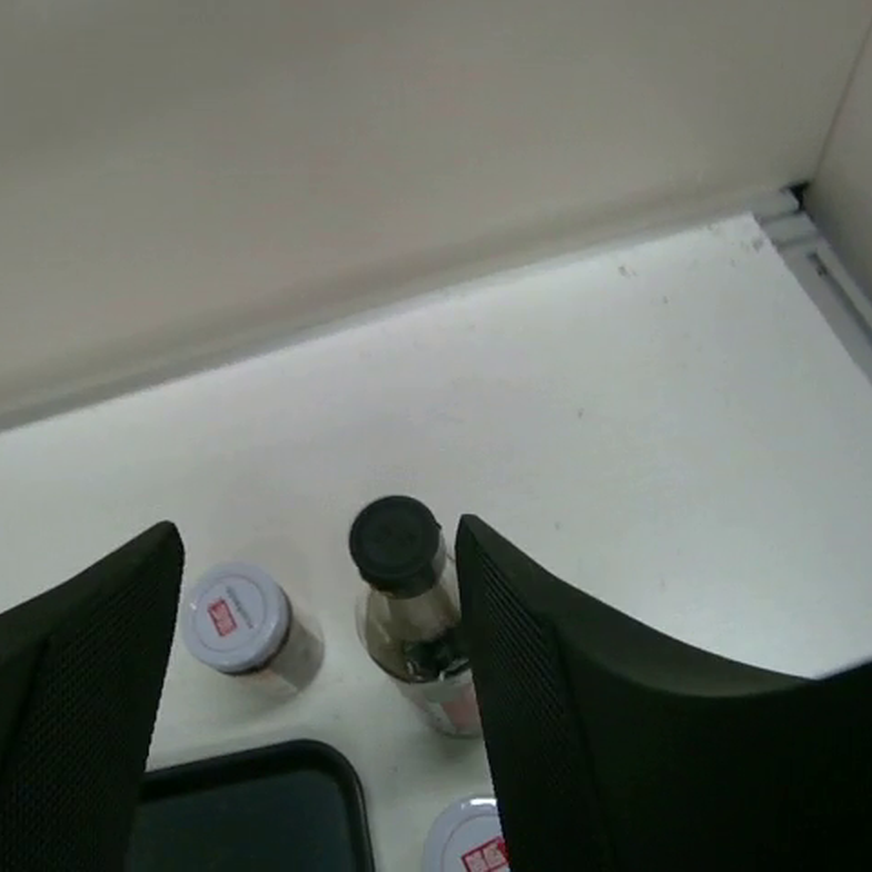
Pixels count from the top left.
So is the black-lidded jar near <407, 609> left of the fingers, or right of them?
Right
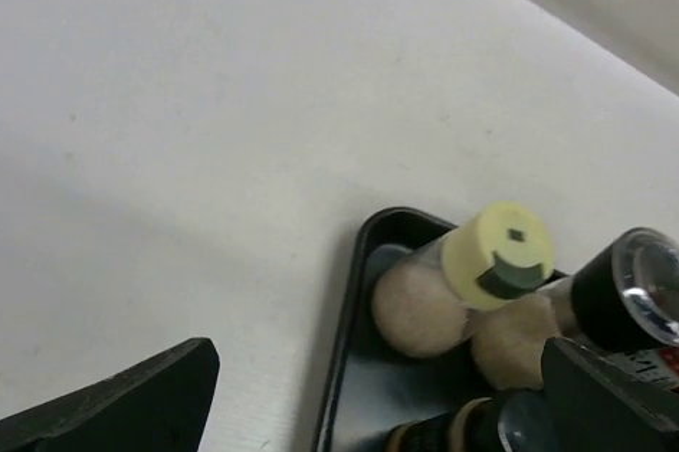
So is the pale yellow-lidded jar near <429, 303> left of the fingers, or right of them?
Right
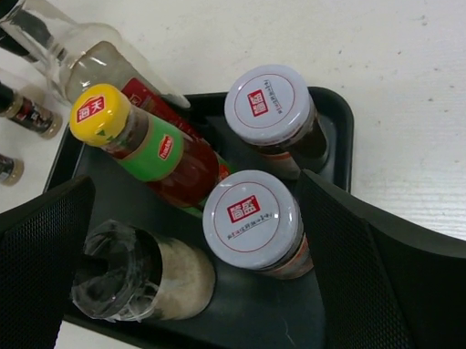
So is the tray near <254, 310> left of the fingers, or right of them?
Right
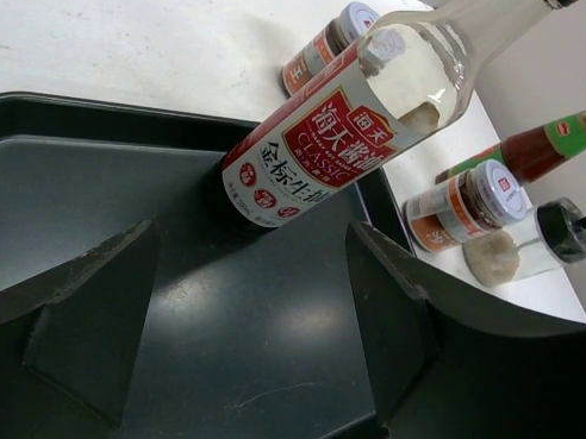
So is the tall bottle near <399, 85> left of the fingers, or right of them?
Right
